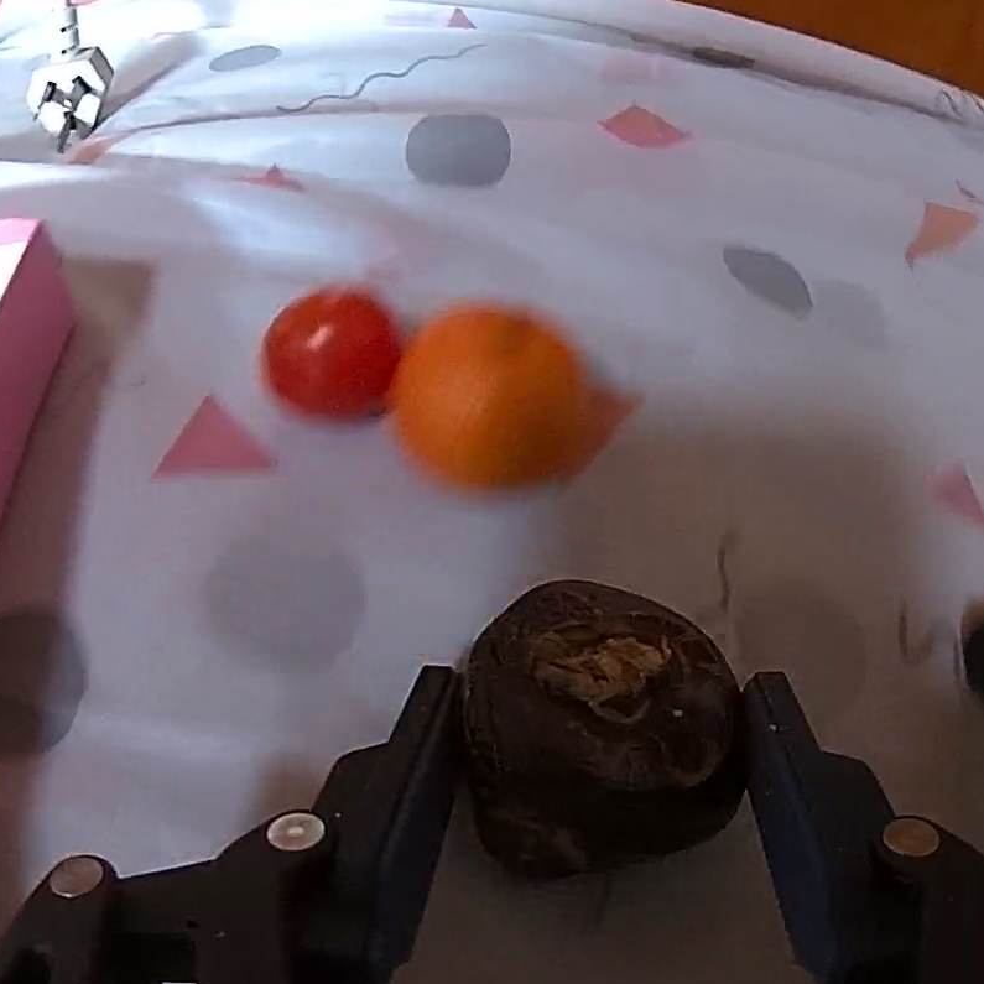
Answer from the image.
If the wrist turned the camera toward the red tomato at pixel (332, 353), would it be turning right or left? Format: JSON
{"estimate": "left"}
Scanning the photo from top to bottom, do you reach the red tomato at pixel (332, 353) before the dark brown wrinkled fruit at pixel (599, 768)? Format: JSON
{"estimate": "yes"}
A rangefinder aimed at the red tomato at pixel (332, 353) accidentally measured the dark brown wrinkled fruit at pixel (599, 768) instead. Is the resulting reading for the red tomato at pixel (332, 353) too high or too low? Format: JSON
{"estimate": "too low"}
